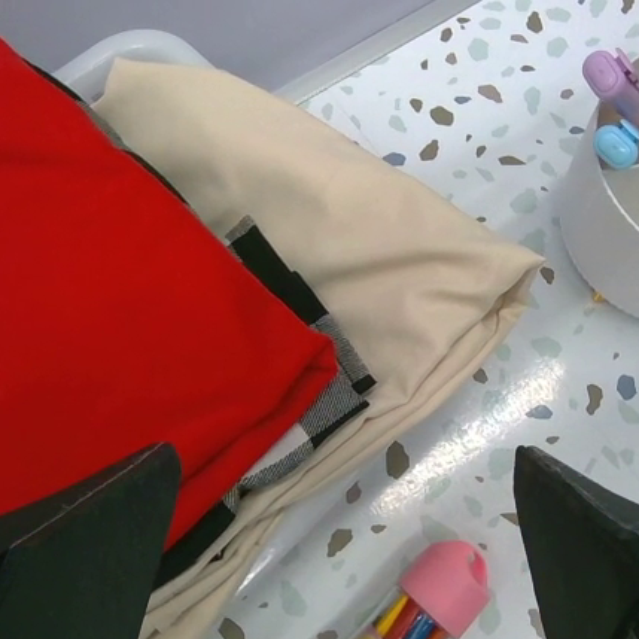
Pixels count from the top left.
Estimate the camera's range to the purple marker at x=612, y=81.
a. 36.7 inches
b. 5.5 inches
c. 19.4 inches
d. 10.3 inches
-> d.
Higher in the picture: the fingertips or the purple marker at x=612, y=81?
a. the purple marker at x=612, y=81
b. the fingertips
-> a.
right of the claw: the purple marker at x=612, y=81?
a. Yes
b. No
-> a.
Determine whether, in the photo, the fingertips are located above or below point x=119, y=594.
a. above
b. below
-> a.
